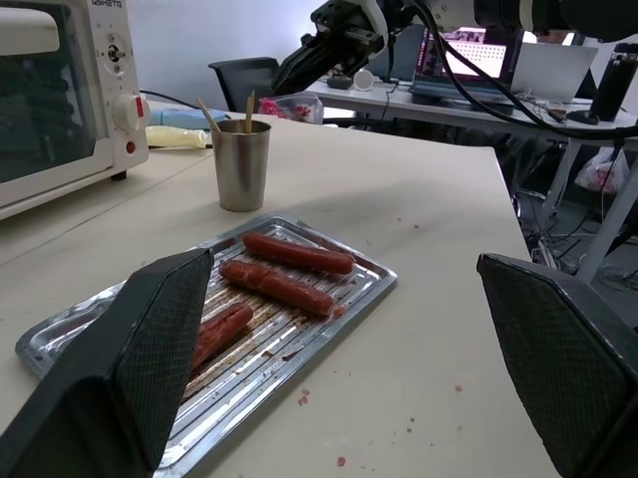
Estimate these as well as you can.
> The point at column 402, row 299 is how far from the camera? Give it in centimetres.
Estimated at 32.1 centimetres.
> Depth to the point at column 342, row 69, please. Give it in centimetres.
Close to 41.0 centimetres.
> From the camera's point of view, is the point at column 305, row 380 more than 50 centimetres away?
No.
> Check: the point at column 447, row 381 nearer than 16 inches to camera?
Yes.
